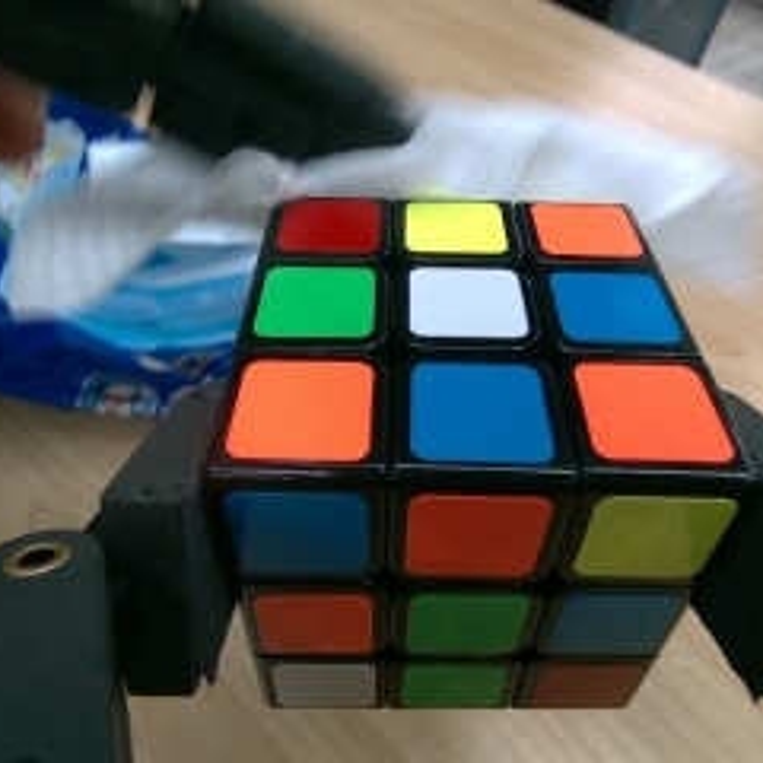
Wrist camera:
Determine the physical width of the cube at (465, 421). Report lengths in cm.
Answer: About 5.0cm.
